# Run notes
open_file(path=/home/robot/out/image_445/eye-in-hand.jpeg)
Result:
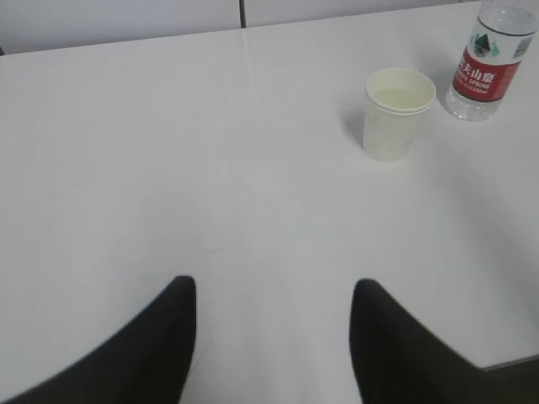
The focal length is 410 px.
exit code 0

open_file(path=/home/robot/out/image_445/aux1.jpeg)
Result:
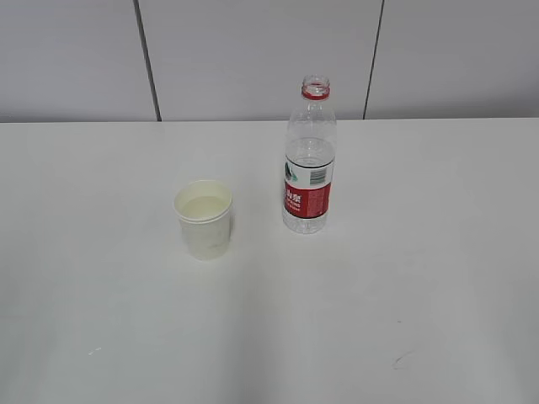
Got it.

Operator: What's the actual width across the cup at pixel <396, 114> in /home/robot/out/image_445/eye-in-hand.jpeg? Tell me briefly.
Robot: 0.058 meters or so.
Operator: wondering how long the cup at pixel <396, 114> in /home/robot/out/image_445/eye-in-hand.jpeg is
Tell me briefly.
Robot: Roughly 0.099 meters at its longest.
